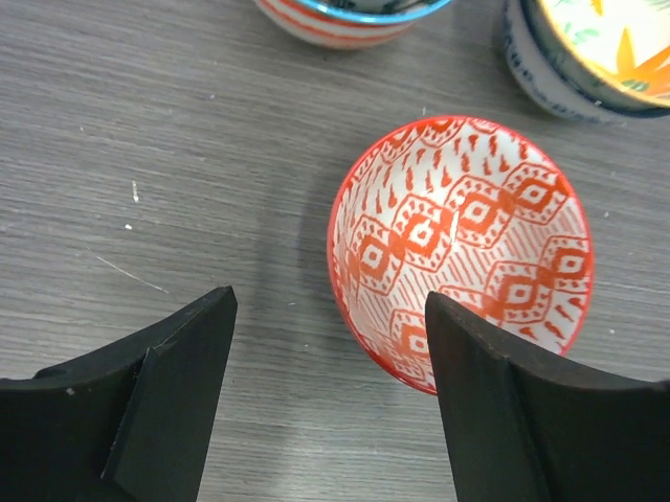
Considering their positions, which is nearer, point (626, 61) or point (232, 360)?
point (232, 360)

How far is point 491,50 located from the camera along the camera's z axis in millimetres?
249

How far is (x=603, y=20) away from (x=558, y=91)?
3.32 inches

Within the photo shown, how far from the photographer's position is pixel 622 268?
0.806 ft

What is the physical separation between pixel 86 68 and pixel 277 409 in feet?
0.637

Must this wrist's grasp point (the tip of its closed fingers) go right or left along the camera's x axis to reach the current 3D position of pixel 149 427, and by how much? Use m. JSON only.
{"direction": "left", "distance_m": 0.035}

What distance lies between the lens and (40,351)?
182 mm

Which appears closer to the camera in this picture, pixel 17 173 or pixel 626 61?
pixel 17 173

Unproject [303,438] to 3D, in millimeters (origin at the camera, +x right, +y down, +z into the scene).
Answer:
(-16, 90, 198)

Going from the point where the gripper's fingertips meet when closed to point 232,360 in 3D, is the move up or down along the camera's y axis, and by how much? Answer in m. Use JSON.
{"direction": "down", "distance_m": 0.035}

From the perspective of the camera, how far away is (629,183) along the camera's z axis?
0.838 ft

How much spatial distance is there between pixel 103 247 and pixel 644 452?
8.18 inches

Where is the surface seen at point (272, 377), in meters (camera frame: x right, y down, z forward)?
(-0.030, 0.060, 0.199)

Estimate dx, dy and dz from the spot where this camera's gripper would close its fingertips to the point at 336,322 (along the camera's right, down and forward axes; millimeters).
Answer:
(3, 19, 59)

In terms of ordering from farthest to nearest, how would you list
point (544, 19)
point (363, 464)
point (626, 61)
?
1. point (626, 61)
2. point (363, 464)
3. point (544, 19)

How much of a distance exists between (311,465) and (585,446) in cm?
16.5

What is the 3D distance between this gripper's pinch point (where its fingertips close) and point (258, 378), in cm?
7.4

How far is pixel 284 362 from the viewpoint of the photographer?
0.201m

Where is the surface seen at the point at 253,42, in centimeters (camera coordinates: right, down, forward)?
(-4.4, -11.5, 22.1)

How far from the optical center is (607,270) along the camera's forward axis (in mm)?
243

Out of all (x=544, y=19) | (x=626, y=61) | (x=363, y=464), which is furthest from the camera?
(x=626, y=61)

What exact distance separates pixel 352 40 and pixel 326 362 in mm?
152

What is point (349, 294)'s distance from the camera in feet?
0.566

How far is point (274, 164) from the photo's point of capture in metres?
0.214

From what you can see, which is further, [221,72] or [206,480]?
[221,72]

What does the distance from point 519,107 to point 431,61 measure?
0.061 meters

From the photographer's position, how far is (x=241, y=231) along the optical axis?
0.677 feet
